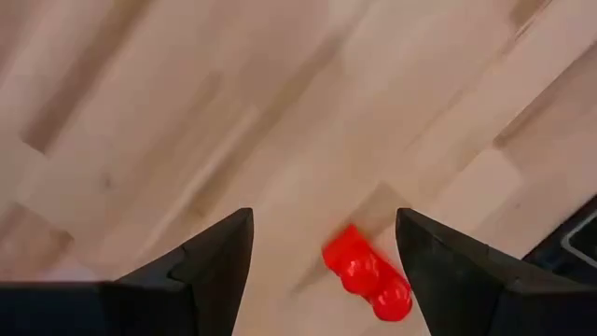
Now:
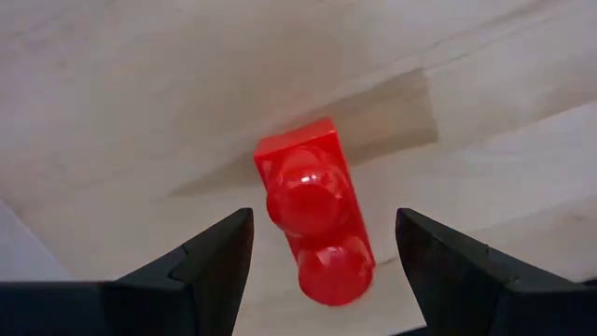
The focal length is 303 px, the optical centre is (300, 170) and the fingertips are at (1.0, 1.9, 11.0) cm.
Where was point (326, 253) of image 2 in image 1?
[381, 296]
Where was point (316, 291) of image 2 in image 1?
[384, 317]
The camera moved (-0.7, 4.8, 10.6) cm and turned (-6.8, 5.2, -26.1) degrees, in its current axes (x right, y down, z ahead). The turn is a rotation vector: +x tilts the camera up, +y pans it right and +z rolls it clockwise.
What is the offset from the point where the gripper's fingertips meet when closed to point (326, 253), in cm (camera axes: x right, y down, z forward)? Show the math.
Same point in image 1: (381, 296)
Lens distortion: too large to triangulate
Depth ≈ 9.6 cm
Right of the camera = (x - centre x) × depth / focal length = (326 - 300) × 9.6 / 303 = 0.8 cm
Down from the camera = (y - centre y) × depth / focal length = (253 - 170) × 9.6 / 303 = 2.6 cm
From the fingertips = (right, down, depth) - fingertips = (0.8, 2.6, 9.6) - (1.0, 1.9, 11.0) = (-0.2, 0.7, -1.4) cm
Would the fingertips close on that exact spot? yes
